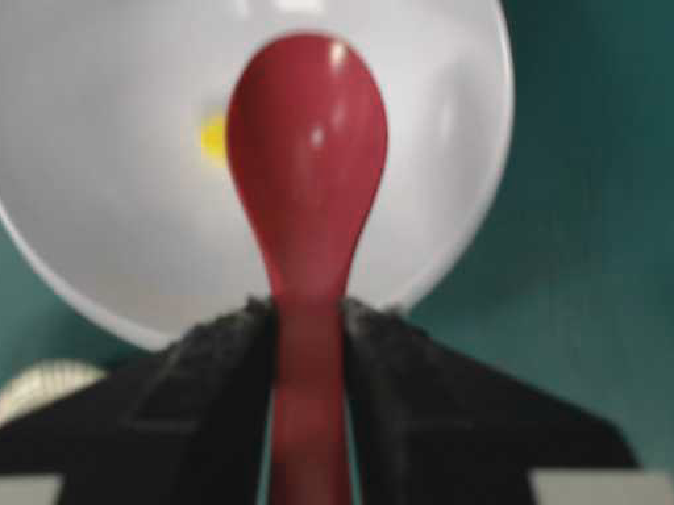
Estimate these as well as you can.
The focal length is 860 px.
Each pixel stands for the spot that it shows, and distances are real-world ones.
1. How far are the spot at (556, 366) and the spot at (500, 24) from each other? No need to be exact. Reply in plain English.
Approximately 138 millimetres.
2. What is the direct line distance between the spot at (144, 253) and the spot at (157, 291)? No need to be exact. Reply in plain English.
roughly 17 millimetres
3. For this photo, is the spot at (446, 251) or the spot at (144, 253) closer to the camera? Reply in plain English.
The nearer one is the spot at (446, 251).
